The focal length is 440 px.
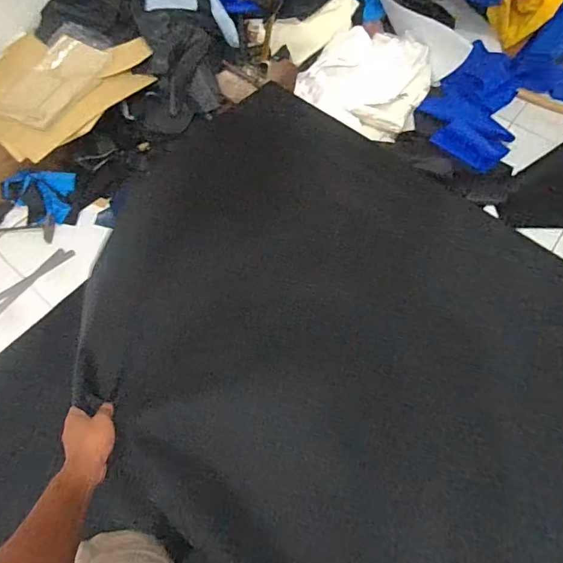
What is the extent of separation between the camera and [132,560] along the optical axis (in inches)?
26.49

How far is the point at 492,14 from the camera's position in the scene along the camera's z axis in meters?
1.898

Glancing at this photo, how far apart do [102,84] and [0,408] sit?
1176 mm

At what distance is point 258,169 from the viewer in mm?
1755

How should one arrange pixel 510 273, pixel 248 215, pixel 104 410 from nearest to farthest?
1. pixel 104 410
2. pixel 510 273
3. pixel 248 215

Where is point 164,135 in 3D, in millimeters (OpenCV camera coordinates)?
(-466, -580, 1637)

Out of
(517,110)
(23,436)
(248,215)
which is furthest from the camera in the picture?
(517,110)

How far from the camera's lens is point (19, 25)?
1452 mm

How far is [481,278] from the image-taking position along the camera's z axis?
5.129 feet

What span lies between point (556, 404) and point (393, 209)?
2.679ft

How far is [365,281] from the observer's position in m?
1.699

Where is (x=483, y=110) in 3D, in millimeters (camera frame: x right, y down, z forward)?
(888, -788, 2045)

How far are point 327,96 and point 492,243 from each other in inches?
34.20

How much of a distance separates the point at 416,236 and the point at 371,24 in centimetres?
110.0

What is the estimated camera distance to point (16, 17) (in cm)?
143.0

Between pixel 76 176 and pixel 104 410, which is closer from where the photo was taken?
pixel 104 410

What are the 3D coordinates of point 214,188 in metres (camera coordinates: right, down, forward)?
(-0.281, -0.389, 1.739)

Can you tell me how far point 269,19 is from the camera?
4.991 feet

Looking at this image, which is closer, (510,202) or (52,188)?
(52,188)

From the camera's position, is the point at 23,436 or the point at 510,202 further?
the point at 510,202

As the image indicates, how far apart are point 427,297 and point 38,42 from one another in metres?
1.689

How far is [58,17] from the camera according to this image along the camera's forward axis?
1497mm

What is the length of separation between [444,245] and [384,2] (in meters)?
1.204
